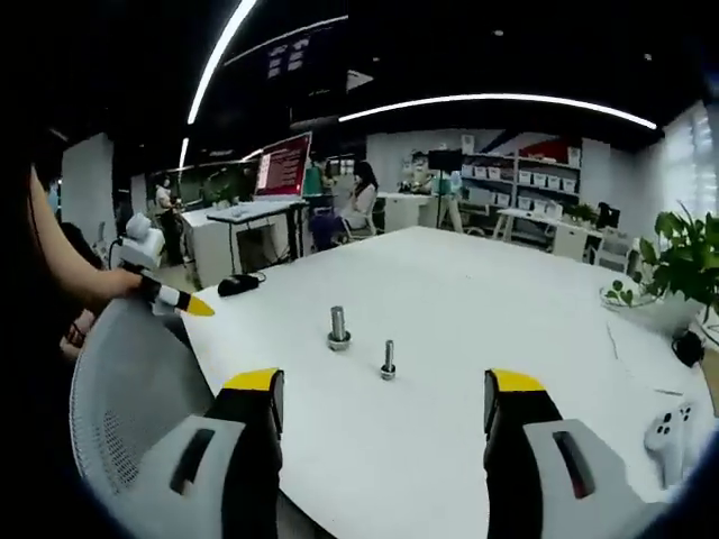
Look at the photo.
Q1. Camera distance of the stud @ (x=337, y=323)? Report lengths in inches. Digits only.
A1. 13.2

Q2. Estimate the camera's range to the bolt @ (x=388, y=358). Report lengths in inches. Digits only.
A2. 11.2

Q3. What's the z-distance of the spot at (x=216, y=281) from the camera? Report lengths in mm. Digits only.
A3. 1915

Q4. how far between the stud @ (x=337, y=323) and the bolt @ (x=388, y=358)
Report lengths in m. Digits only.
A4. 0.094

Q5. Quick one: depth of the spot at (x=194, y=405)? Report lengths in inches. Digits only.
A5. 7.9

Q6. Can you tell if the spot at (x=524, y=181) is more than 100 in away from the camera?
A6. yes

